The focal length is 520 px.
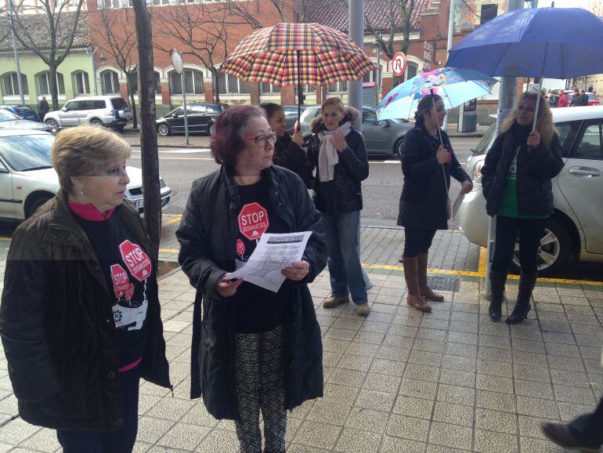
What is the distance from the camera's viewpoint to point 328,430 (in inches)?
119

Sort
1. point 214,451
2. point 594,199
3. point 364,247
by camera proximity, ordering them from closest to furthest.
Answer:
point 214,451 → point 594,199 → point 364,247

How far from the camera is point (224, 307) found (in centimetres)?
233

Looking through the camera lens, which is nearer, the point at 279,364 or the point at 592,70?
the point at 279,364

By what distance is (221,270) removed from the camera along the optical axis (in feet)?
7.29

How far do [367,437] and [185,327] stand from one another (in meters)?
2.08

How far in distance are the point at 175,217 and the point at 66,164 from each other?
746 centimetres

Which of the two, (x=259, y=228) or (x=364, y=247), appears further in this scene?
(x=364, y=247)

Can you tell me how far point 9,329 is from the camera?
6.16ft

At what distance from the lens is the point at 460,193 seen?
487cm

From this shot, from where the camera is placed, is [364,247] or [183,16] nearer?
[364,247]

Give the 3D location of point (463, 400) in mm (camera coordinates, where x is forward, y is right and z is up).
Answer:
(3287, 1018, -1092)

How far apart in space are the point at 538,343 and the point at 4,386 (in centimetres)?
391

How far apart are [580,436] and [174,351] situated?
2785mm

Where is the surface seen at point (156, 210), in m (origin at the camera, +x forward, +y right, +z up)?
(5.59, -1.55, 0.17)

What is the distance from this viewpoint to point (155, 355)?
2.39 meters

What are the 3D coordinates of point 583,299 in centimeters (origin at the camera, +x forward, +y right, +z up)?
(485, 260, -68)

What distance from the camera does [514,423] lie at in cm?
304

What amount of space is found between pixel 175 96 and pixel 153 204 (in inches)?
1098

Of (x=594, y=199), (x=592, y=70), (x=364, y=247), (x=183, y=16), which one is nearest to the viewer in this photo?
(x=592, y=70)

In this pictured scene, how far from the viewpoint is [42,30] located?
34.6 m

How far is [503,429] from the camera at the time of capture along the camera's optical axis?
2.99m

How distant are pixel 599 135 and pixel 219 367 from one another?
15.8ft
